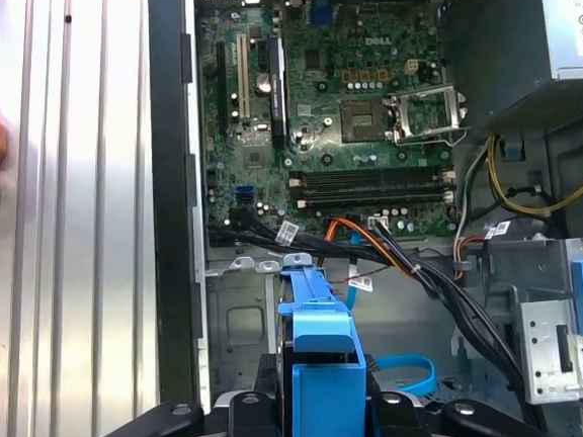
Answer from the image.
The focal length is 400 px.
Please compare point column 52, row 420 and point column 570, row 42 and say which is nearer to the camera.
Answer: Point column 570, row 42
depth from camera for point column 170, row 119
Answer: 23.6cm
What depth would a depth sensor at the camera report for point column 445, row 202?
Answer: 40.1cm
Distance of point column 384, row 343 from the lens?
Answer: 40.5cm
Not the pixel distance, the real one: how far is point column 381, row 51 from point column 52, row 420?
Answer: 49.5cm
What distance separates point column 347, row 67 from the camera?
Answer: 41.4cm
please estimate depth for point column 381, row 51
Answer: 41.6cm
